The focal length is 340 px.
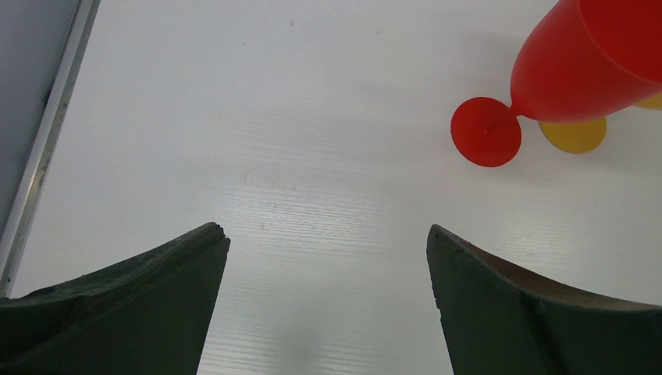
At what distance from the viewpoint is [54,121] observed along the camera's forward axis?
0.324 m

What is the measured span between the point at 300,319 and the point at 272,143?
0.535 feet

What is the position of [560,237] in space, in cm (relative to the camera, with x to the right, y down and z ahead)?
(22.0, 4.5, 32.7)

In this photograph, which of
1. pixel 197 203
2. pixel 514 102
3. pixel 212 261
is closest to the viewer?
pixel 212 261

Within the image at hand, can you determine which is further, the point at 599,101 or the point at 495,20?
the point at 495,20

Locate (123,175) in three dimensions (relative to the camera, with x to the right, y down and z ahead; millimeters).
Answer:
(-195, -15, 309)

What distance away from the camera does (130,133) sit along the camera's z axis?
31.7 centimetres

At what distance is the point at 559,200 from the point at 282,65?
0.309 m

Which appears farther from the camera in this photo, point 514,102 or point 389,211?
point 389,211

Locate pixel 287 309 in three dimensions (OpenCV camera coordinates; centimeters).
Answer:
(-4.2, 10.3, 29.5)

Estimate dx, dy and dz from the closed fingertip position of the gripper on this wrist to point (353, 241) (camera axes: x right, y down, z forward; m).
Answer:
(0.021, 0.029, 0.163)

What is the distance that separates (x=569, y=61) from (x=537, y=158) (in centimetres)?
17.3

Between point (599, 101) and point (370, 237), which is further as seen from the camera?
point (370, 237)

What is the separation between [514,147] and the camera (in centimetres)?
34.0

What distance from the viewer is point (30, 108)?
34.0 cm

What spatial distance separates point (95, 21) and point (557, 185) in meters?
0.495

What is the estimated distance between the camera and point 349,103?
0.339 m

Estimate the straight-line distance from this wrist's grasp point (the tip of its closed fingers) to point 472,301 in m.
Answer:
0.070

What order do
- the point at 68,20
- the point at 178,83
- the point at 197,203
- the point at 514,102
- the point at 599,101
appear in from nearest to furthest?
the point at 599,101 → the point at 514,102 → the point at 197,203 → the point at 178,83 → the point at 68,20

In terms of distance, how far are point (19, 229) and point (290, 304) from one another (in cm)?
25.5

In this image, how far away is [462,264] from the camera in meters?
0.105

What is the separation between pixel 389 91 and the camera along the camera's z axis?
34.6 cm

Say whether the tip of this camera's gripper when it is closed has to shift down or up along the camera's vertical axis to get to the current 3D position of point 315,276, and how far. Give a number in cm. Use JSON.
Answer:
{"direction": "down", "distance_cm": 6.0}

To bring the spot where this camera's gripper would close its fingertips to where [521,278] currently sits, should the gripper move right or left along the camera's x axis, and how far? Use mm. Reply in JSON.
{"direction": "right", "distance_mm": 52}

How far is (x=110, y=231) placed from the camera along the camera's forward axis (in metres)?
0.298

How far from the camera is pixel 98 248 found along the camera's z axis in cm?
29.4

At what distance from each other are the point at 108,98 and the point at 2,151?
0.365 feet
